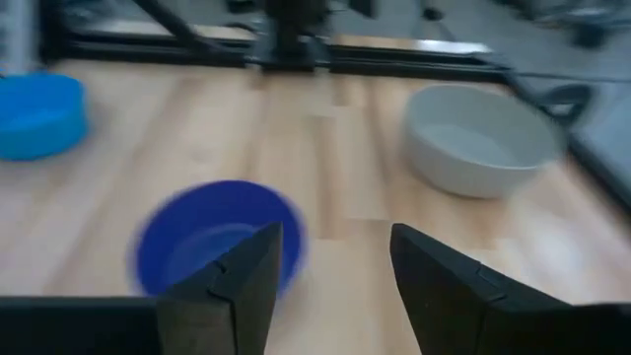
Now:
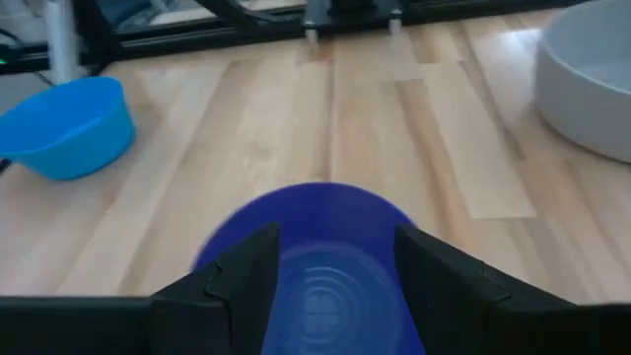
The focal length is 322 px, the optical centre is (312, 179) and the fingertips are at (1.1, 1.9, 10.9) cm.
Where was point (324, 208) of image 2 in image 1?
[243, 202]
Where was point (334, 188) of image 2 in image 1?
[253, 188]
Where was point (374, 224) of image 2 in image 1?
[274, 216]
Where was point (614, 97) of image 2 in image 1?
[439, 153]
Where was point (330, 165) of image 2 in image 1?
[253, 173]
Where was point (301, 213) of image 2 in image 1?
[225, 203]
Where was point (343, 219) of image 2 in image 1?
[255, 209]
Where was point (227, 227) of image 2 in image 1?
[166, 211]
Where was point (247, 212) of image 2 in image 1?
[185, 200]
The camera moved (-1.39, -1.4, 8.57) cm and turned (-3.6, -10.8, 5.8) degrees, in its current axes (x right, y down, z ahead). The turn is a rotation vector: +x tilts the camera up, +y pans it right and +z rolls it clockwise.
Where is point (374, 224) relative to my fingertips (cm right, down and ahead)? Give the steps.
In image 1: (274, 216)
Lens distortion: small
Corrected for the turn = (274, 216) rotated by (3.6, 10.8, -5.8) degrees = (338, 196)
Parallax in x = 338 - 374 = -36 px
Pixels from centre = 338 - 312 = 26 px
Depth = (focal length * move right - pixels from centre * move ahead) / parallax = (322 * (-1.39) - 26 * 8.57) / (-36) = (-447.58 - 222.82) / (-36) = -670.4 / (-36) = 18.6 cm
Right of the camera = (x - centre x) * depth / focal length = (374 - 312) * 18.6 / 322 = 3.6 cm
Down from the camera = (y - centre y) * depth / focal length = (224 - 179) * 18.6 / 322 = 2.6 cm
From the fingertips = (right, down, depth) - fingertips = (3.6, 2.6, 18.6) - (1.1, 1.9, 10.9) = (2.5, 0.7, 7.7) cm
Is that point where the fingertips would close? no
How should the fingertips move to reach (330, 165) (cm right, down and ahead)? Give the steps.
In image 1: (253, 173)
Lens distortion: small
Corrected for the turn = (253, 173) rotated by (3.6, 10.8, -5.8) degrees = (313, 156)
Parallax in x = 313 - 330 = -17 px
Pixels from centre = 313 - 312 = 1 px
Depth = (focal length * move right - pixels from centre * move ahead) / parallax = (322 * (-1.39) - 1 * 8.57) / (-17) = (-447.58 - 8.57) / (-17) = -456.15 / (-17) = 26.8 cm
Right of the camera = (x - centre x) * depth / focal length = (330 - 312) * 26.8 / 322 = 1.5 cm
Down from the camera = (y - centre y) * depth / focal length = (165 - 179) * 26.8 / 322 = -1.2 cm
From the fingertips = (right, down, depth) - fingertips = (1.5, -1.2, 26.8) - (1.1, 1.9, 10.9) = (0.4, -3.1, 15.9) cm
Is that point where the fingertips would close? no
